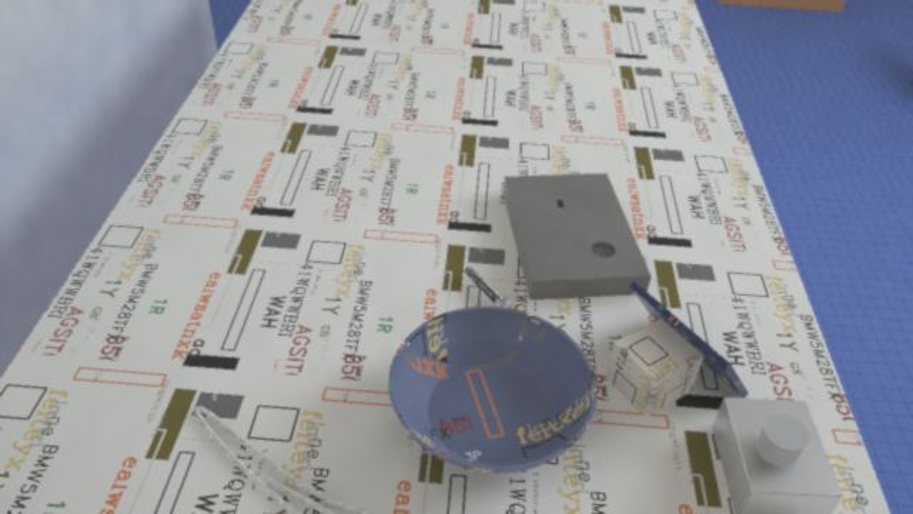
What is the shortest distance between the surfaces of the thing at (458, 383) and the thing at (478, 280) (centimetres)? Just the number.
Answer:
3.7
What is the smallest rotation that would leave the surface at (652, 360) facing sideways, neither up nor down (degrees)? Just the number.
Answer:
90
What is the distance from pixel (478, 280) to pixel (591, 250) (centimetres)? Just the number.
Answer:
10.3
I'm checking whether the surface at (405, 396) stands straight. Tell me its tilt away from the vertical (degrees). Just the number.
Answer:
36
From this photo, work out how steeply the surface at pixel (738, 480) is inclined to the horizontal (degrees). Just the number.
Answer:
90
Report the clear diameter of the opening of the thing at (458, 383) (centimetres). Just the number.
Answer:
13.9
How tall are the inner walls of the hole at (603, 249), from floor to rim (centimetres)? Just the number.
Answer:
0.6
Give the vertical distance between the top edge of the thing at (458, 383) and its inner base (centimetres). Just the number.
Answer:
3.5
